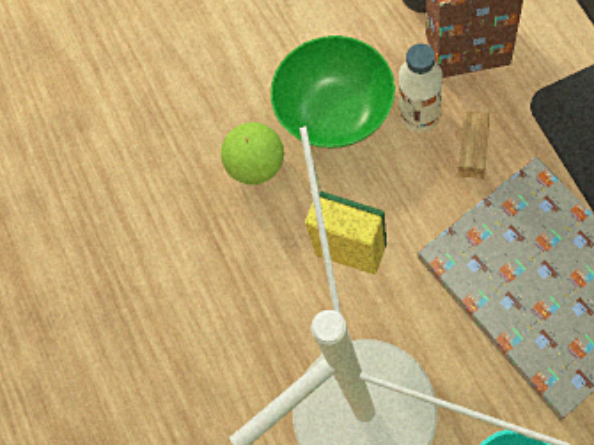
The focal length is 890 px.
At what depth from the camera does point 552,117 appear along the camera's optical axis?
1.012 metres

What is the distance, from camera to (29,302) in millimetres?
1032

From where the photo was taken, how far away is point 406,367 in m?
0.938

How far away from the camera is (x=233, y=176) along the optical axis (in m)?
1.009

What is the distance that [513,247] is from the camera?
3.120ft

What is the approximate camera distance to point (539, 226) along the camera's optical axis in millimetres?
955

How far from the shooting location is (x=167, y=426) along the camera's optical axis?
0.966m

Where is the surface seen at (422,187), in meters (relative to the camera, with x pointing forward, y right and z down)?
(1.016, 0.146, -0.041)

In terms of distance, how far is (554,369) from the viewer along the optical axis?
35.58 inches

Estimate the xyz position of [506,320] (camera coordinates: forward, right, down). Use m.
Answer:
(0.927, 0.220, 0.102)

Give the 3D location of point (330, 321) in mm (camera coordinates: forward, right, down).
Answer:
(559, 22, 61)

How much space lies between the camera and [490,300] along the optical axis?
93.6 centimetres
